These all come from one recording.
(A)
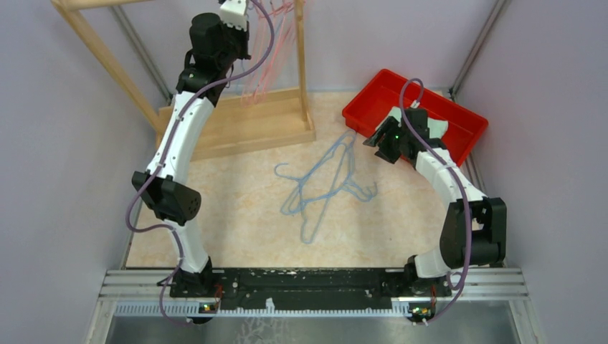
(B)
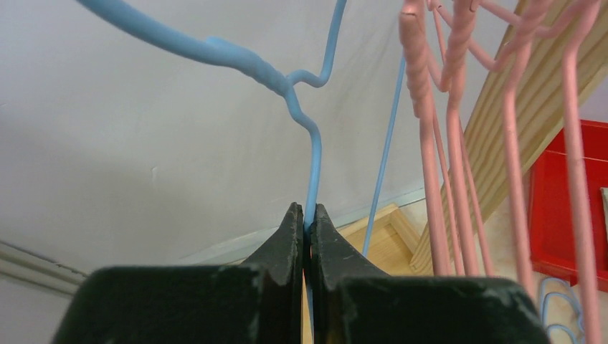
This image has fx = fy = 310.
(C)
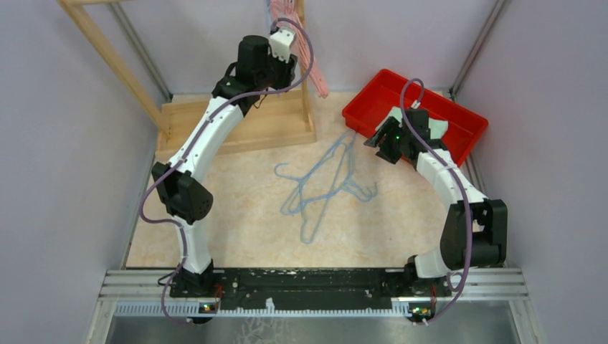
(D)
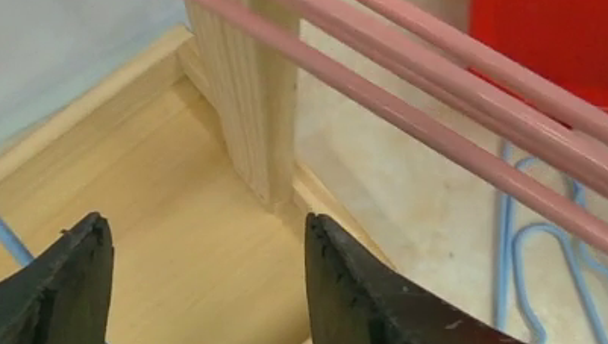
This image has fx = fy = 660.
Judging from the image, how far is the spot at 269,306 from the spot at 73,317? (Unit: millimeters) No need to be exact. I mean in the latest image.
Somewhere around 349 millimeters.
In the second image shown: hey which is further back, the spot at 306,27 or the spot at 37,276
That would be the spot at 37,276.
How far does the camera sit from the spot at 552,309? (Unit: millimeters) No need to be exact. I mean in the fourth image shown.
That's 446 millimeters.
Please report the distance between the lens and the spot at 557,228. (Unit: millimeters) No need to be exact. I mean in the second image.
The camera is 511 millimeters from the spot at 557,228.
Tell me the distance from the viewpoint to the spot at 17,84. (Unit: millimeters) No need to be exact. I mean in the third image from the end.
294 millimeters from the camera.
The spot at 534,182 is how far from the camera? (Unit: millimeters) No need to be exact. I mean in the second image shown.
494 millimeters from the camera.
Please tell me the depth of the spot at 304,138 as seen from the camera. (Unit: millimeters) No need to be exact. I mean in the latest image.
Roughly 475 millimeters.
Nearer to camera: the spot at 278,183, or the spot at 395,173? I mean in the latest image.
The nearer one is the spot at 278,183.
